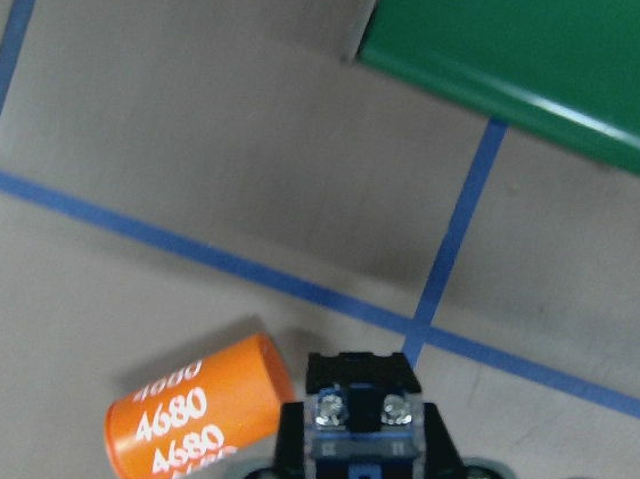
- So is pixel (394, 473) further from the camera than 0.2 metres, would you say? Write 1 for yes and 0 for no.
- 0
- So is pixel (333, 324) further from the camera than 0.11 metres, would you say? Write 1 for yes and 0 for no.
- 1
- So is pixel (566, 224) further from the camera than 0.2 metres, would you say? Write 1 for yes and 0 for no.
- 1
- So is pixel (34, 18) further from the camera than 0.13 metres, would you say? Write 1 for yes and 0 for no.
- 1
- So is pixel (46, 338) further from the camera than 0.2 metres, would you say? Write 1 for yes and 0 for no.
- 1
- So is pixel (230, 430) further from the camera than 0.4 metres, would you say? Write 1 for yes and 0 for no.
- 0
